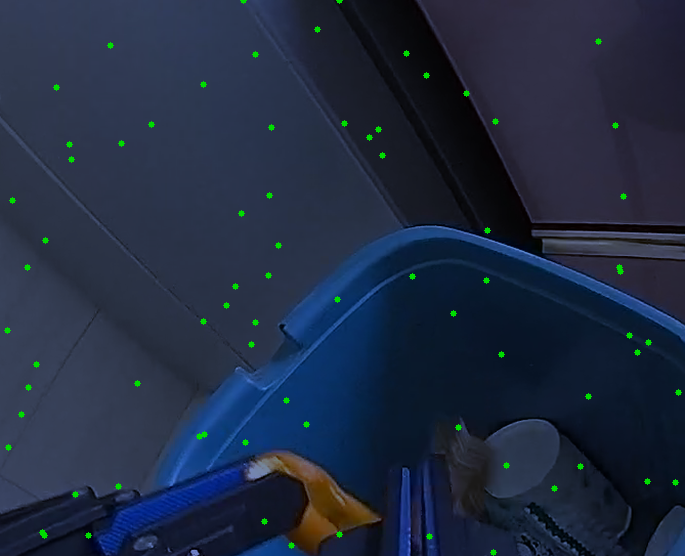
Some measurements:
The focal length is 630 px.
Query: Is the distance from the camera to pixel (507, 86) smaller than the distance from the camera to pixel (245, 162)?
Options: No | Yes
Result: Yes
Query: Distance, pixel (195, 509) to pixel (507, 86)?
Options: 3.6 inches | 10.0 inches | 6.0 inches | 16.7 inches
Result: 16.7 inches
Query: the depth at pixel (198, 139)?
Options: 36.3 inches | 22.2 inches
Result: 22.2 inches
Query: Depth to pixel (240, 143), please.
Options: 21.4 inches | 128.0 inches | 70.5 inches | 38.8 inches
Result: 21.4 inches
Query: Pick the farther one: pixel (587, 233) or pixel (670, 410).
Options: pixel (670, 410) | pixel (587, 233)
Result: pixel (587, 233)
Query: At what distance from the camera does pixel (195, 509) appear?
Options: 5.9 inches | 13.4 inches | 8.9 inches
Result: 5.9 inches
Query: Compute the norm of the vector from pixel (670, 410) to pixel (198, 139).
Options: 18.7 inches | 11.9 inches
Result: 18.7 inches
